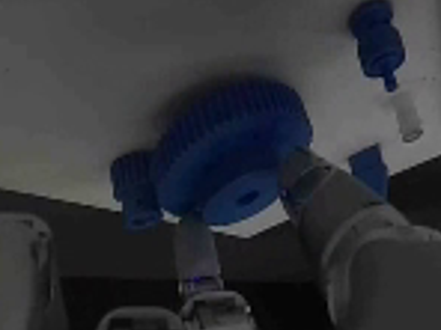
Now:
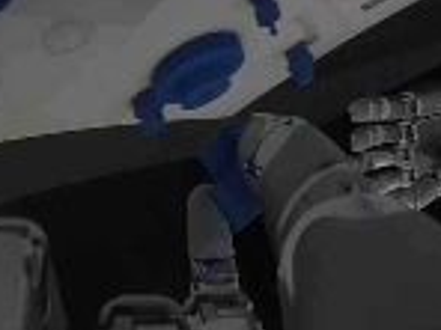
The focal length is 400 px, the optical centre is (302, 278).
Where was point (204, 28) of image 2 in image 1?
[260, 56]
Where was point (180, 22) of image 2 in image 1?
[225, 18]
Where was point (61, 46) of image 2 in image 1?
out of view
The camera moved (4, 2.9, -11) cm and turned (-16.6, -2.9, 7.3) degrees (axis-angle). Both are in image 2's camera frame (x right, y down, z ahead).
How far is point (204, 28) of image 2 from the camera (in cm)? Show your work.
In image 1: (260, 56)
Lens distortion: too large to triangulate
Depth by eye ≈ 21.0 cm
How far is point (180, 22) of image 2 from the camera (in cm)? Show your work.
In image 1: (225, 18)
Lens distortion: too large to triangulate
Depth by eye ≈ 19.1 cm
